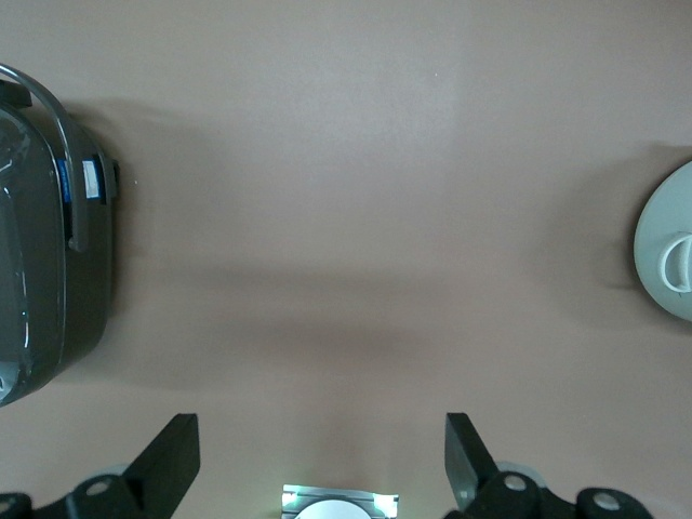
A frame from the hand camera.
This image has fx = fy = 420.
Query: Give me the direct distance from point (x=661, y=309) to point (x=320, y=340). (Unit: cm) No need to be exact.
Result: 52 cm
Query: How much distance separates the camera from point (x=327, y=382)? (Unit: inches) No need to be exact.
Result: 26 in
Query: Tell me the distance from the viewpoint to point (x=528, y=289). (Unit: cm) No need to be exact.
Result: 62 cm
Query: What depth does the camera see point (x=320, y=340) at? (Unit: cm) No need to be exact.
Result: 64 cm
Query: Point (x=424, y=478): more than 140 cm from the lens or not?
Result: no
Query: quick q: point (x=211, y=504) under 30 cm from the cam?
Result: no
